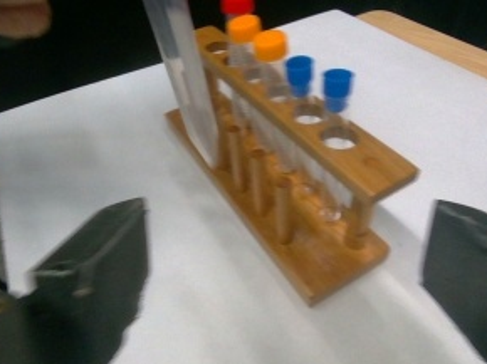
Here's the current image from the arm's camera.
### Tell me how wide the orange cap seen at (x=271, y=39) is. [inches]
0.7 inches

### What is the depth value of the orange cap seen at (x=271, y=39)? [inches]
8.5 inches

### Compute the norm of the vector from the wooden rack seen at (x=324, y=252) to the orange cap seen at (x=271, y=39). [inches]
5.5 inches

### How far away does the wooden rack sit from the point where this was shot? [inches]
9.6 inches

